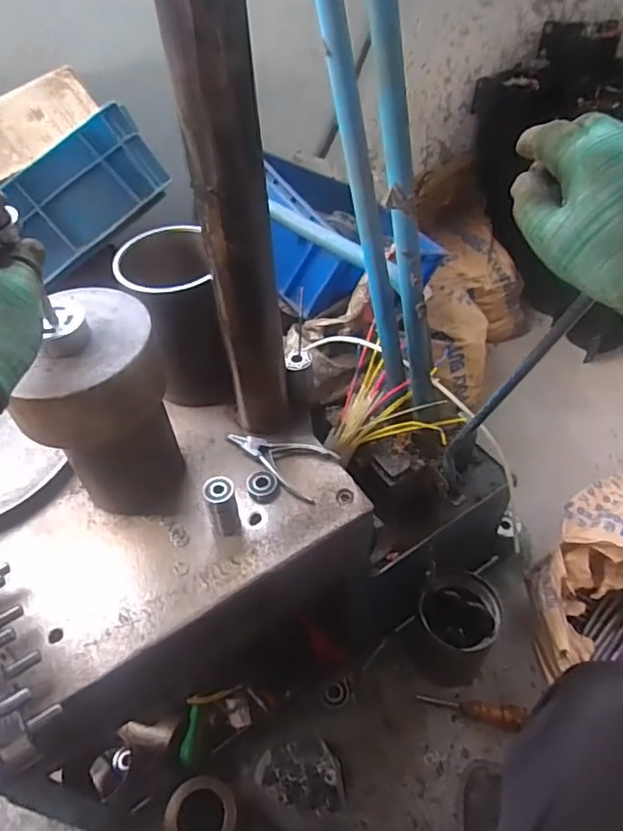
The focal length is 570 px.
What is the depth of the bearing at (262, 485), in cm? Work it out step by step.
Opposite edges: (246, 487), (279, 487)
Actual span parallel to the image plane ≈ 3.8 cm
Span in pixels = 279 - 246 = 33 px
Distance from the camera = focal length × actual span / span in pixels = 570 × 3.8 / 33 = 65.6 cm
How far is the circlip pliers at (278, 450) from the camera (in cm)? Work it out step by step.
Opposite edges: (227, 436), (339, 459)
Actual span parallel to the image plane ≈ 13.6 cm
Span in pixels = √((339 - 227)² + (459 - 436)²) = 114 px
Distance from the camera = focal length × actual span / span in pixels = 570 × 13.6 / 114 = 68.0 cm
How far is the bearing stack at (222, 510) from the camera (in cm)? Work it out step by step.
Opposite edges: (216, 476), (228, 537)
Actual span parallel to the image plane ≈ 6.5 cm
Span in pixels = √((228 - 216)² + (537 - 476)²) = 62 px
Distance from the camera = focal length × actual span / span in pixels = 570 × 6.5 / 62 = 59.8 cm
